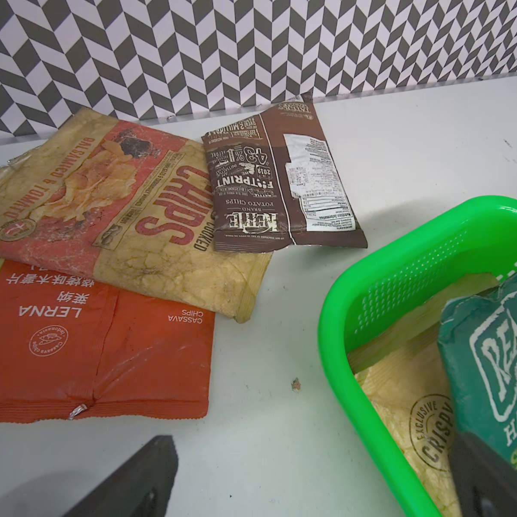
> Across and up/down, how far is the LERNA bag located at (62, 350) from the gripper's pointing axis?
18.7 cm left, 6.7 cm down
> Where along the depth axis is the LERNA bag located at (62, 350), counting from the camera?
~23.0 cm
